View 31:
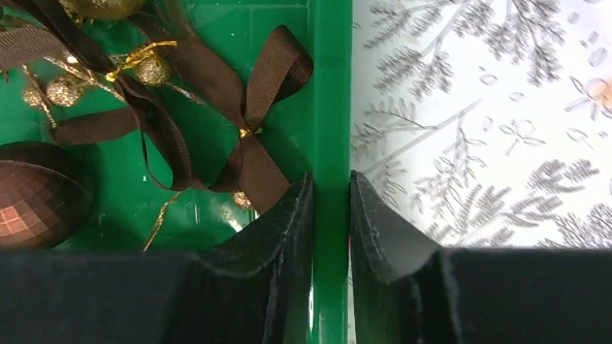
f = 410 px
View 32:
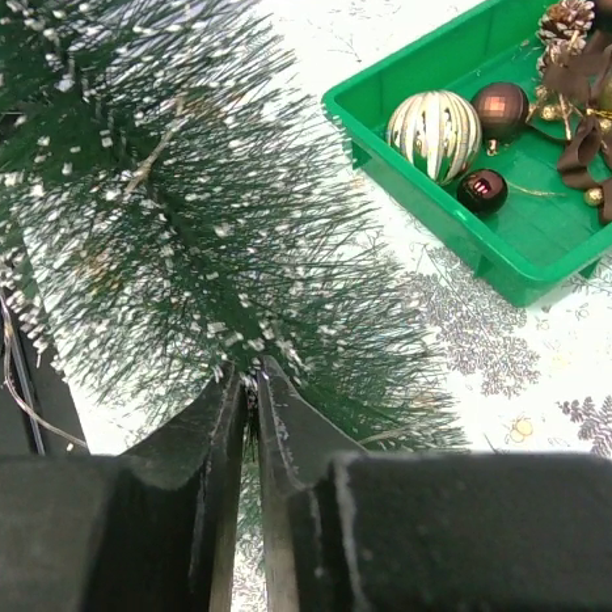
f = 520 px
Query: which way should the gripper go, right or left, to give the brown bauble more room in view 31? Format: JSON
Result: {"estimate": "right"}
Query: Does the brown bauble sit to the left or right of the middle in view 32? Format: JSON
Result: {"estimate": "right"}
